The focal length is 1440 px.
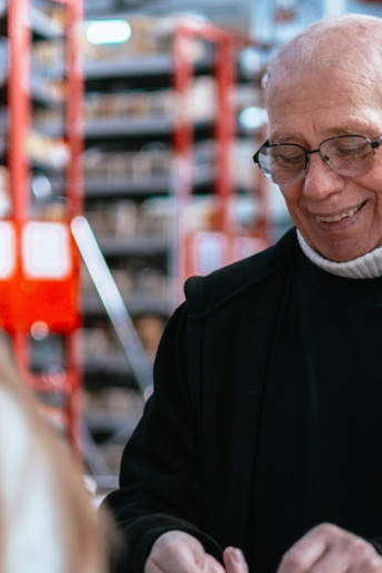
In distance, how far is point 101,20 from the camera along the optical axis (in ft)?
33.3

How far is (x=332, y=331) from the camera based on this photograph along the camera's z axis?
2.11 m

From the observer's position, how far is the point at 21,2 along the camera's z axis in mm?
9077

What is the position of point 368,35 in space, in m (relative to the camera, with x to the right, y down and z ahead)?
(0.25, -0.36, 2.07)

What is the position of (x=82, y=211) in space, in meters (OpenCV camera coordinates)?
(-0.86, -0.58, 11.49)

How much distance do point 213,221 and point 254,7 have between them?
2159mm

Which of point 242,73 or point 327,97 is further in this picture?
point 242,73

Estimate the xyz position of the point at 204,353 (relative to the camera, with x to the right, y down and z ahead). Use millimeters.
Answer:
(21, 101, 2157)

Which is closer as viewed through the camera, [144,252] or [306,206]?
[306,206]

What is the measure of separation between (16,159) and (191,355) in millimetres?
6900

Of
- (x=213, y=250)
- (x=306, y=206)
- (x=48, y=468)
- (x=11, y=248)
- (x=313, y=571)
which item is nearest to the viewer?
(x=48, y=468)

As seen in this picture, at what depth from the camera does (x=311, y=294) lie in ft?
7.06

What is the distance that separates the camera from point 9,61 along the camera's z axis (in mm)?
9050

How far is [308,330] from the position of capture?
212 centimetres

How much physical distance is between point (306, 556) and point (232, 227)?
31.4 ft

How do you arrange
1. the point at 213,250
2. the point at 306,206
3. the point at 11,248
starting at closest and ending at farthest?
the point at 306,206
the point at 11,248
the point at 213,250

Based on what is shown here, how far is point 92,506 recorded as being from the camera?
834 millimetres

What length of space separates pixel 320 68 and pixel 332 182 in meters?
0.16

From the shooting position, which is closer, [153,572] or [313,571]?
[313,571]

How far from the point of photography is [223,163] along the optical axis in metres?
11.1

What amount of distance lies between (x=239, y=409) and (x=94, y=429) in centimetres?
939

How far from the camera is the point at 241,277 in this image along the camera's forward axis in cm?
222

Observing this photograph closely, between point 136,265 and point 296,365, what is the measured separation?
9.12 m
